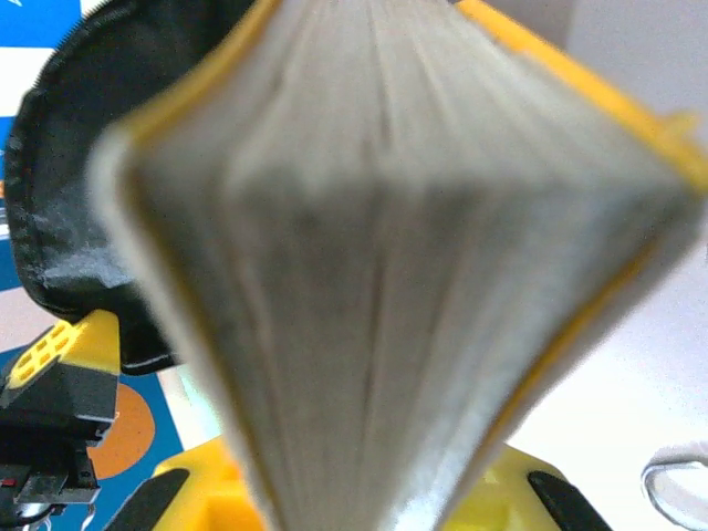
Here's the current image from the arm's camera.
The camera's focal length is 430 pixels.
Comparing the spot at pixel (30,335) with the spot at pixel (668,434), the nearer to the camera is the spot at pixel (668,434).
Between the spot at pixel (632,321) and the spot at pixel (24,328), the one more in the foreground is the spot at pixel (632,321).
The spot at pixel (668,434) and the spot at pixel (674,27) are 19.3 cm apart.
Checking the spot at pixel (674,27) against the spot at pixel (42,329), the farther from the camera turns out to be the spot at pixel (42,329).
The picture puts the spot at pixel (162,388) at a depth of 82.1 cm.
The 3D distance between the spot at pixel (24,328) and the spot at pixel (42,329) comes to 2.6 cm.
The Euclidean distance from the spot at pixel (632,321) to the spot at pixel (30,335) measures 89.5 cm.
